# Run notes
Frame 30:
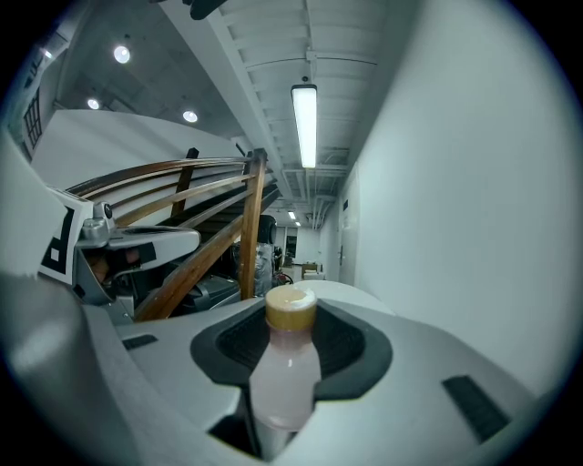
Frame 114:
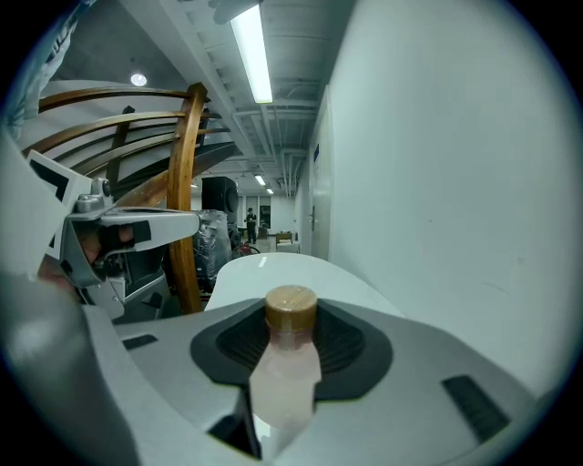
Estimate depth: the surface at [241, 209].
~11.6 feet
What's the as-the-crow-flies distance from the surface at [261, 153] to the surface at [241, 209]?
~5.4 feet
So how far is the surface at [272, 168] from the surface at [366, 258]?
~9.7 feet
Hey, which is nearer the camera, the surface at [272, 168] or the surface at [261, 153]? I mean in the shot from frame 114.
the surface at [261, 153]
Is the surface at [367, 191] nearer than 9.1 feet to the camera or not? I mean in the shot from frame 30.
yep
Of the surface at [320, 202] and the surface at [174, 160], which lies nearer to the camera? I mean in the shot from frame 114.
the surface at [174, 160]
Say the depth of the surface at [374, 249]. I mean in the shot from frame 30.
~3.1 feet
